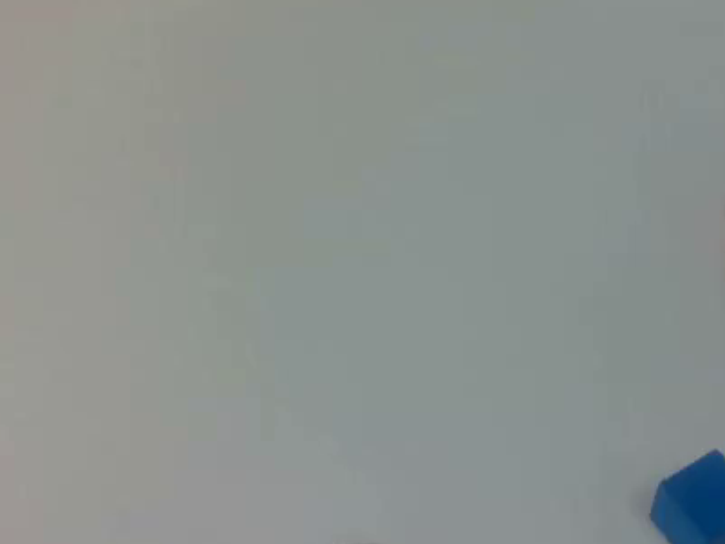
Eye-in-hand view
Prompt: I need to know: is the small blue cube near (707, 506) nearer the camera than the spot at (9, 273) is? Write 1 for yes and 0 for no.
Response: 1

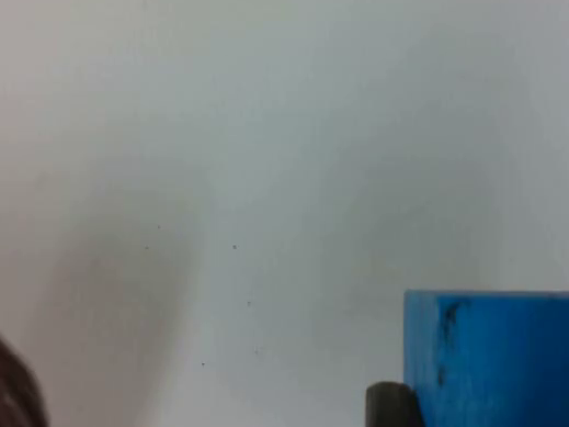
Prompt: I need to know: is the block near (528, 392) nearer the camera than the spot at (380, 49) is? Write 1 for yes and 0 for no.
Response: 1

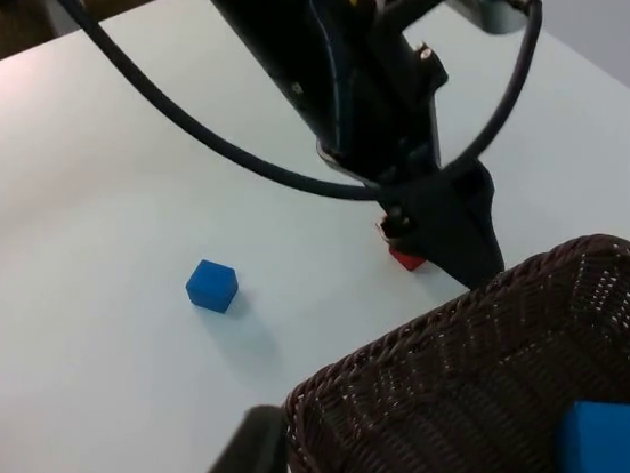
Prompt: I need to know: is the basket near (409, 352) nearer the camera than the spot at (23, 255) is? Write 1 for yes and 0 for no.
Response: 1

